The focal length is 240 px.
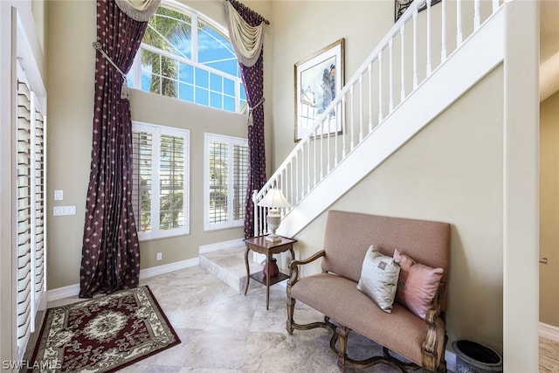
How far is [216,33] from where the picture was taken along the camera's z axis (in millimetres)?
4500

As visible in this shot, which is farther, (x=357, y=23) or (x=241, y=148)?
(x=241, y=148)

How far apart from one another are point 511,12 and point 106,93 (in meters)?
3.99

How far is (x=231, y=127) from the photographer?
4.49m

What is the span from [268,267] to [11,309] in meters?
2.00

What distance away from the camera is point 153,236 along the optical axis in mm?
3611

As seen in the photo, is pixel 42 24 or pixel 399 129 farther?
pixel 42 24

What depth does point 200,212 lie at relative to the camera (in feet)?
13.5

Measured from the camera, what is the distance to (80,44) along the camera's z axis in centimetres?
301

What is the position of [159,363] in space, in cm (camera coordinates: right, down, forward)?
(-95, 140, 188)

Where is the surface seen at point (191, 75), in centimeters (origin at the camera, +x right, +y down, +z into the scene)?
(-154, -194, 416)

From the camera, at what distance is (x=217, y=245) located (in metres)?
4.31

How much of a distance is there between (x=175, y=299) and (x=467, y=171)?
3285mm

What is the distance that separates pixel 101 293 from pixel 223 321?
69.1 inches

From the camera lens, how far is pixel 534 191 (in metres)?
1.32

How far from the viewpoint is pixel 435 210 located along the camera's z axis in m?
1.97

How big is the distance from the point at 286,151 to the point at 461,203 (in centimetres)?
334

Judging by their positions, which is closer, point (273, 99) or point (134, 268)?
point (134, 268)

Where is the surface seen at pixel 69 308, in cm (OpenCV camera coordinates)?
(-233, 135, 263)

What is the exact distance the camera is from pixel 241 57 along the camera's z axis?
452 centimetres

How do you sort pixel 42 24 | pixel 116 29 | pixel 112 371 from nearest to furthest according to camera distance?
pixel 112 371, pixel 42 24, pixel 116 29

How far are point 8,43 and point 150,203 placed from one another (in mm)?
2561

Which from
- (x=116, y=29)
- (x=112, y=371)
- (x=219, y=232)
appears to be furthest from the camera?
(x=219, y=232)
